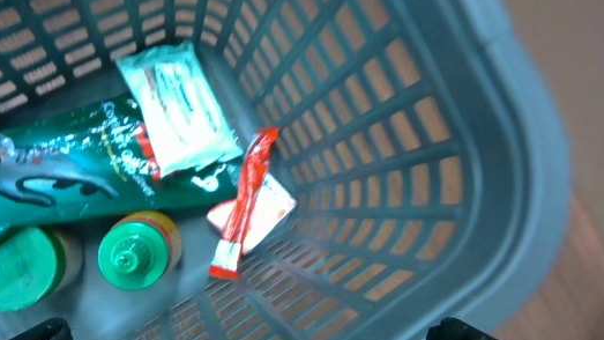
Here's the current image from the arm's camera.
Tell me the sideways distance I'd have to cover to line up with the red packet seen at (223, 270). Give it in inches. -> left 1.1
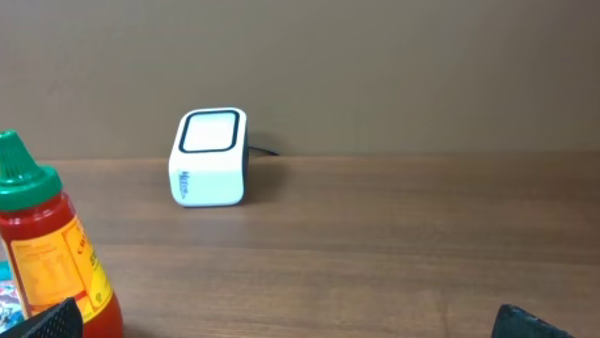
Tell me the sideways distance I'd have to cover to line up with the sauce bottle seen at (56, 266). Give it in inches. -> left 5.8
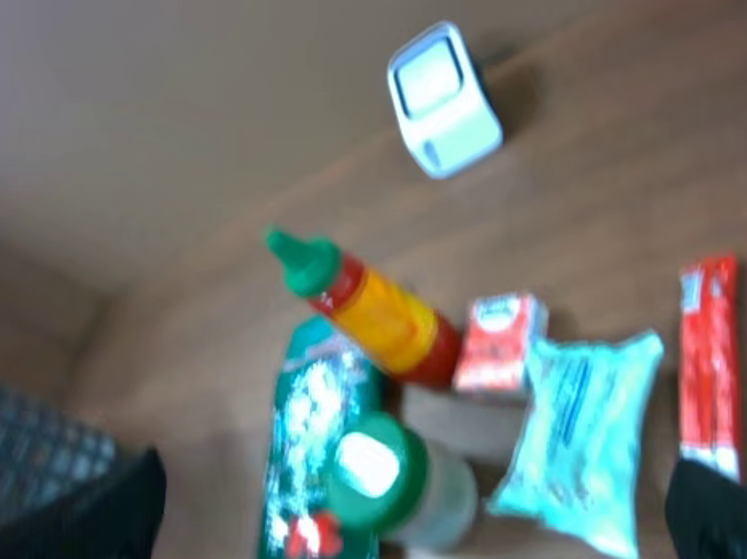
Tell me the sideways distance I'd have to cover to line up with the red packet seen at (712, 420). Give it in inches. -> right 6.2
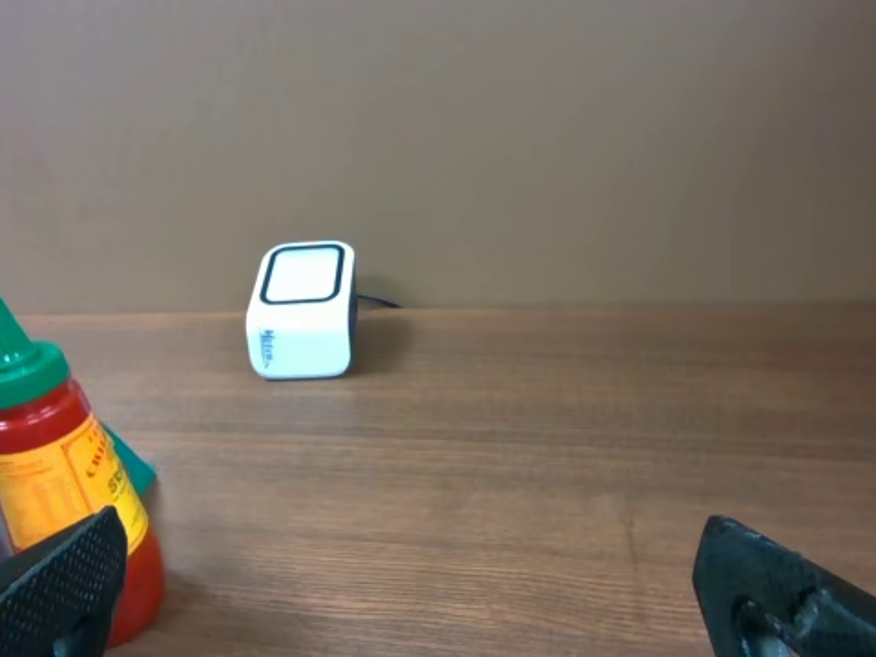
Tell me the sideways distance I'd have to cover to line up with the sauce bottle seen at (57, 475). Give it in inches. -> left 6.3
